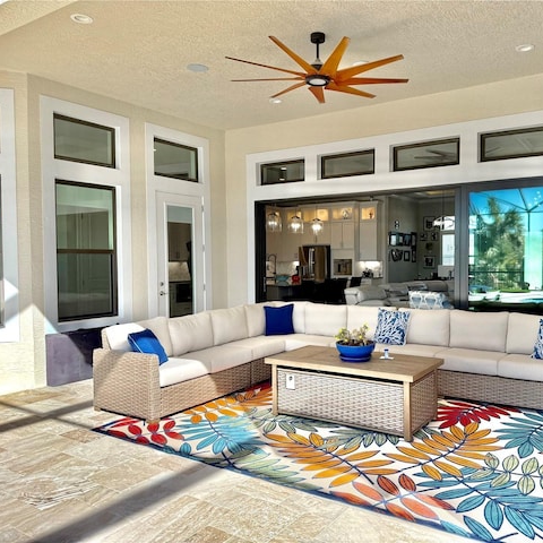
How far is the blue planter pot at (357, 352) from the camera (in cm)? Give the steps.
Endpoints: (335, 346), (375, 346)
Actual size: about 33.2 cm
Size in pixels = 375 - 335 = 40 px
Focal length: about 510 px
Depth = focal length * actual size / size in pixels = 510 * 33.2 / 40 = 423.3 cm
